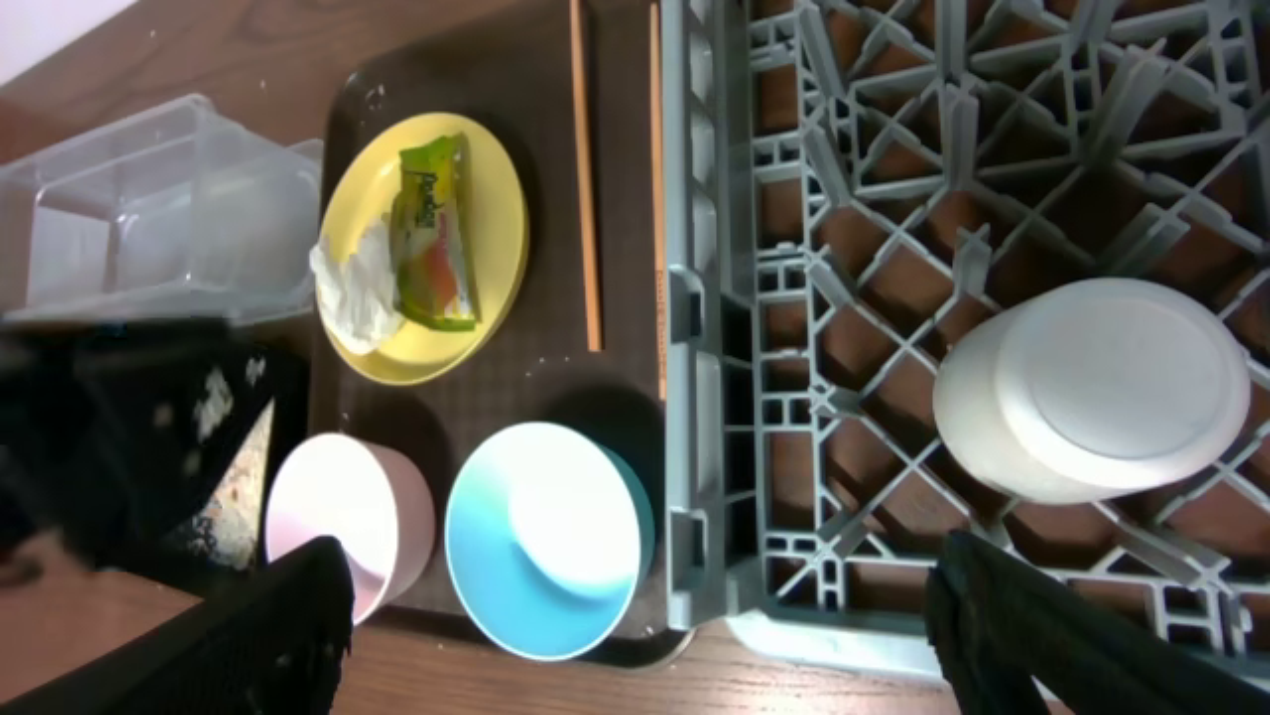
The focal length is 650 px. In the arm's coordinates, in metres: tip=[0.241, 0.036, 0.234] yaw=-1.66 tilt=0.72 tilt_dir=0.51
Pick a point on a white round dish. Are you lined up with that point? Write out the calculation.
White round dish: pixel (1112, 388)
Spot straight below the gripper: (851, 494)
Offset right in the picture ≈ 0.083 m
Offset up in the picture ≈ 0.037 m
Picture right, in the arm's axes = (cos(yaw), sin(yaw)) = (cos(-1.66), sin(-1.66)) = (-0.089, -0.996)
Picture up, in the arm's axes = (-sin(yaw), cos(yaw)) = (0.996, -0.089)
Move = offset right × picture right + offset up × picture up = 0.083 × (-0.089, -0.996) + 0.037 × (0.996, -0.089) = (0.029, -0.086) m
Target = tip + move = (0.241, 0.036) + (0.029, -0.086) = (0.270, -0.050) m
Distance to move = √(0.029² + (-0.086)²) = 0.091 m
Lined up (within 0.02 m)? 0.091 ≥ 0.02, so no
